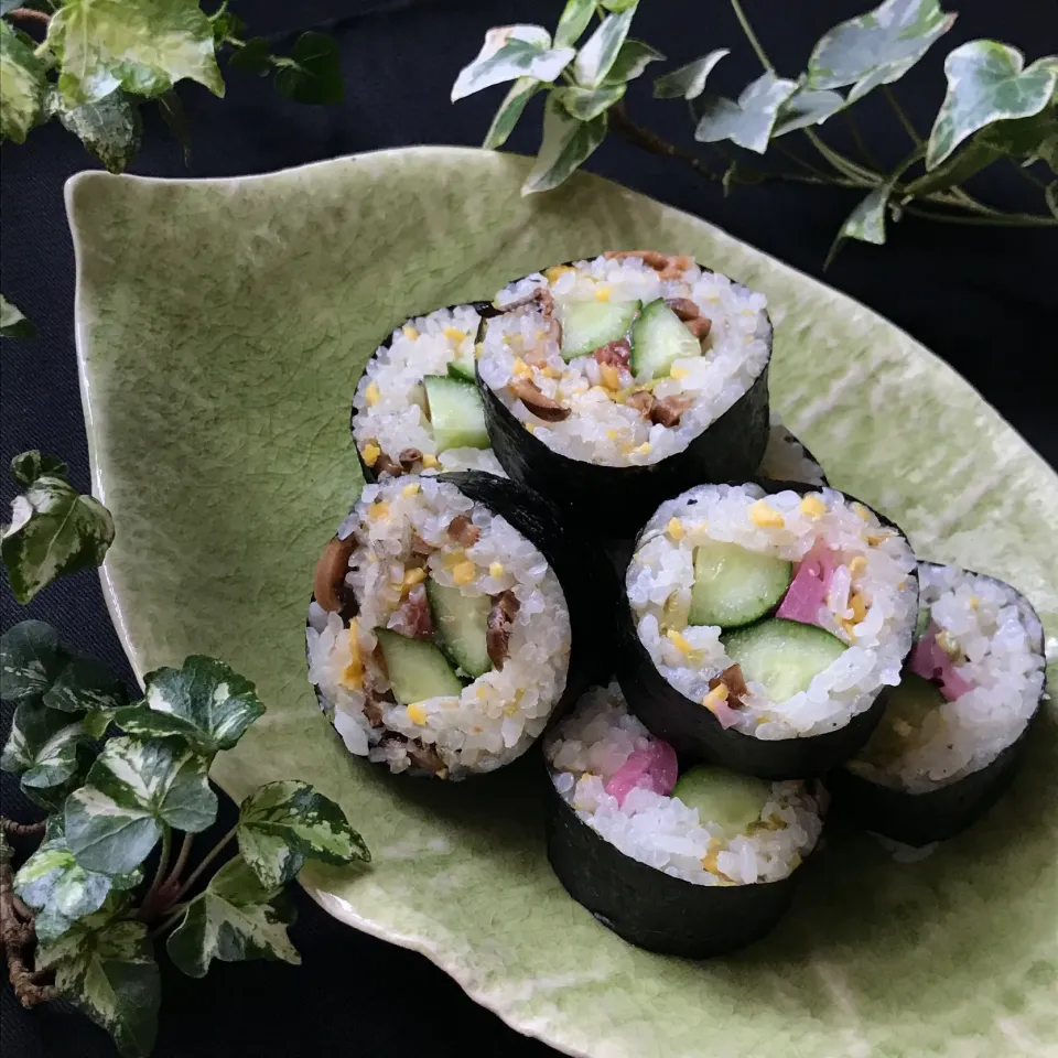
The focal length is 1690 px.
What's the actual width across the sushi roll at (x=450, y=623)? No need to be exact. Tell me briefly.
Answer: The real width of the sushi roll at (x=450, y=623) is roughly 5 centimetres.
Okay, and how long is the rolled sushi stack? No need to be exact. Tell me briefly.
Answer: The actual length of the rolled sushi stack is close to 13 centimetres.
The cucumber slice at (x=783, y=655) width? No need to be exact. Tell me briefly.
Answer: Edge to edge, the cucumber slice at (x=783, y=655) spans 2 centimetres.
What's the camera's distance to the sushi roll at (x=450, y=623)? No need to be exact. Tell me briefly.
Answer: The estimated depth of the sushi roll at (x=450, y=623) from the camera is 29 centimetres.
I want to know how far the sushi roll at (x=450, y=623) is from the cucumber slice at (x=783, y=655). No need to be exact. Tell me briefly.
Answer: The sushi roll at (x=450, y=623) and the cucumber slice at (x=783, y=655) are 6 centimetres apart.
